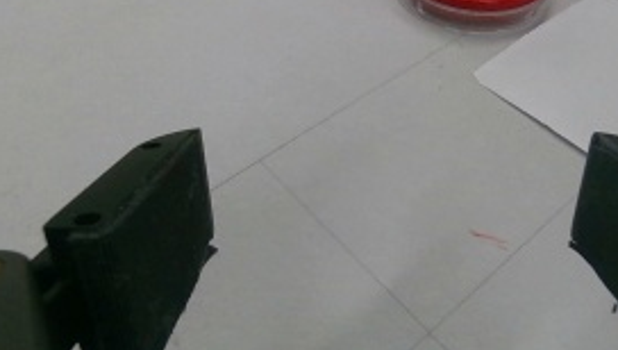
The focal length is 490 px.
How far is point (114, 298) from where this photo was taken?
74 millimetres

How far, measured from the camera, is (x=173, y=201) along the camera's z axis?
0.300 ft

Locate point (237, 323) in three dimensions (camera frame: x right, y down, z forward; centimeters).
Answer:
(-2.1, 4.5, 15.0)

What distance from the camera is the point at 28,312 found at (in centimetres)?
6.4

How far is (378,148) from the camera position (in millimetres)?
190

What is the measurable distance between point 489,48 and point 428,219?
0.330 ft

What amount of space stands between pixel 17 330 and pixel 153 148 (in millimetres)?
44

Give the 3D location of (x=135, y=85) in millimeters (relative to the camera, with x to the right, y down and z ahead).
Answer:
(-73, -38, 221)

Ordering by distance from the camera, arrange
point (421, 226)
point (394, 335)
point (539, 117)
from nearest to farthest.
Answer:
1. point (394, 335)
2. point (421, 226)
3. point (539, 117)

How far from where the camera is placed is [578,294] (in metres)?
0.147

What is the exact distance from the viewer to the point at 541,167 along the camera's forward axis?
0.179 metres

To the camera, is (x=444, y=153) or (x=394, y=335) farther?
(x=444, y=153)

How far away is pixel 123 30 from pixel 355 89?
0.381 feet

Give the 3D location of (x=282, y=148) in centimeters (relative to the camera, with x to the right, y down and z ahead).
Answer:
(-0.9, -1.0, 19.3)

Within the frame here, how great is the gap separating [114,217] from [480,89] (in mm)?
173

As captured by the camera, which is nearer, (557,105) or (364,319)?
(364,319)

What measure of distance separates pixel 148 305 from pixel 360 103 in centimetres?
14.3

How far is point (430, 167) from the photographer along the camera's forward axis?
183mm

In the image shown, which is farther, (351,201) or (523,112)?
(523,112)

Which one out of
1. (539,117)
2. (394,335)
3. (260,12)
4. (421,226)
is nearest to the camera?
(394,335)

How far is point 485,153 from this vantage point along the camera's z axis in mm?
186

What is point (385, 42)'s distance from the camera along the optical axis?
0.756 ft

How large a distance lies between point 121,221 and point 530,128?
167mm
